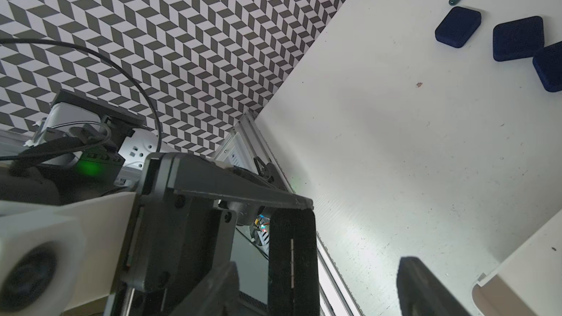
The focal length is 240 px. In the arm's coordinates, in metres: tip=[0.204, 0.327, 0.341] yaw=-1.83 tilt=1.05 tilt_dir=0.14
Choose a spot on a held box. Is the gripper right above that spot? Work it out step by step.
Held box: pixel (292, 262)
Going straight down, the gripper lands at: (440, 262)
Offset right in the picture ~ -0.037 m
Offset up in the picture ~ 0.002 m
Picture right, in the arm's axes = (cos(yaw), sin(yaw)) = (cos(-1.83), sin(-1.83)) = (-0.256, -0.967)
Picture up, in the arm's axes = (-sin(yaw), cos(yaw)) = (0.967, -0.256)
Move = offset right * picture right + offset up * picture up = -0.037 * (-0.256, -0.967) + 0.002 * (0.967, -0.256) = (0.011, 0.035) m
New position = tip + move = (0.204, 0.327) + (0.011, 0.035) = (0.215, 0.362) m
Length of the move = sqrt(0.011**2 + 0.035**2) = 0.037 m
Lined up (within 0.02 m)? 0.037 >= 0.02, so no
